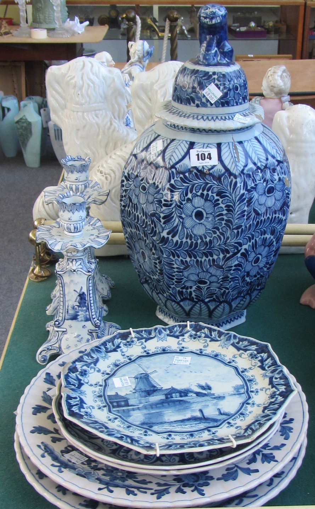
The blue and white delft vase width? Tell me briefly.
About 0.28 metres, judging by the image.
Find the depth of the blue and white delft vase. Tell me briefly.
Approximately 1.36 metres.
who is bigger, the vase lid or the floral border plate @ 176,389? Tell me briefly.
the floral border plate
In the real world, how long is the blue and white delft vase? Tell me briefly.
Probably 0.53 metres.
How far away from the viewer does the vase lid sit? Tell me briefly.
Depth: 1.37 metres.
